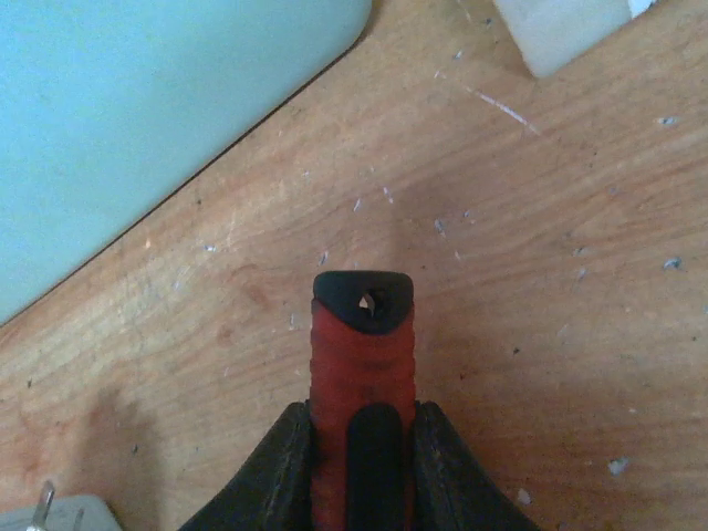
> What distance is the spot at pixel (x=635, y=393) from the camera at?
Somewhere near 3.0 inches.
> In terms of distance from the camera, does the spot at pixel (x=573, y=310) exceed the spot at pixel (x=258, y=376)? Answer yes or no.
No.
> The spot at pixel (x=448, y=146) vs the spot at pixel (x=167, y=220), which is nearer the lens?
Looks like the spot at pixel (x=448, y=146).
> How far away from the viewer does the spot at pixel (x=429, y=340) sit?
Around 4.0 inches.
